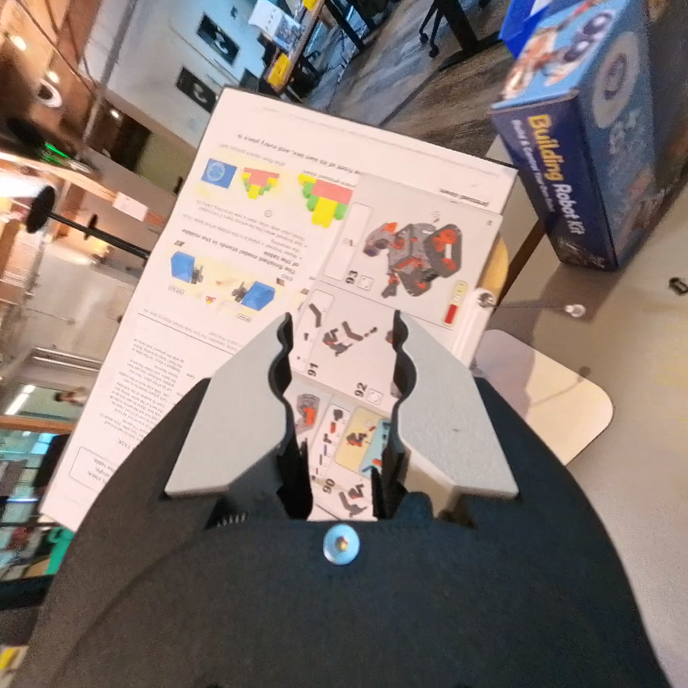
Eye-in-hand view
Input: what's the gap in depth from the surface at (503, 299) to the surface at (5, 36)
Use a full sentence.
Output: The depth gap between the surface at (503, 299) and the farther surface at (5, 36) is 325.4 centimetres.
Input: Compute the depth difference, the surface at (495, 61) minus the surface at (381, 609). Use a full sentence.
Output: The distance from the camera to the surface at (495, 61) minus the distance to the surface at (381, 609) comes out to 166.0 centimetres.
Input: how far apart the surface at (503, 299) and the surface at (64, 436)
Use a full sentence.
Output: The distance from the surface at (503, 299) to the surface at (64, 436) is 184.1 centimetres.
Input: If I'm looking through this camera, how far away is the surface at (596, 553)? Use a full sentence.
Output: The depth of the surface at (596, 553) is 5.1 centimetres.
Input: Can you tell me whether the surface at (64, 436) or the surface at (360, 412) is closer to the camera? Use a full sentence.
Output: Of the surface at (64, 436) and the surface at (360, 412), the shallower in depth is the surface at (360, 412).
